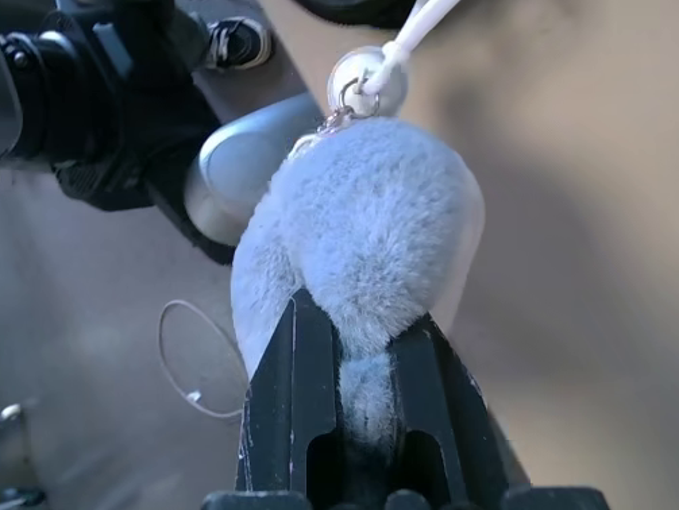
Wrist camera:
please estimate depth for the pom-pom seen at <354, 212>
(Unit: centimetres)
Answer: 10.3 centimeters.
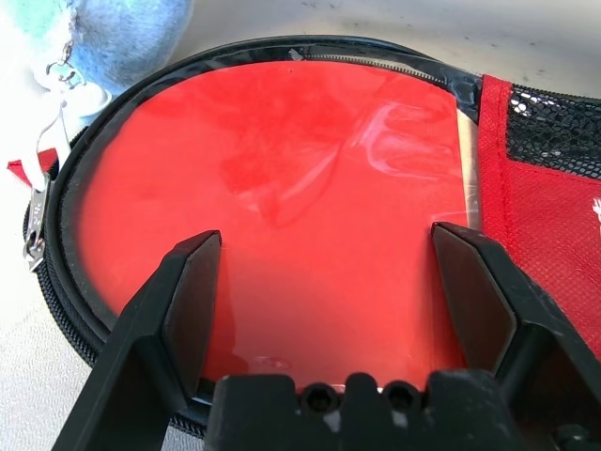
please estimate depth for the ping-pong paddle seen at <283, 208>
(Unit: centimetres)
Answer: 13.1 centimeters.
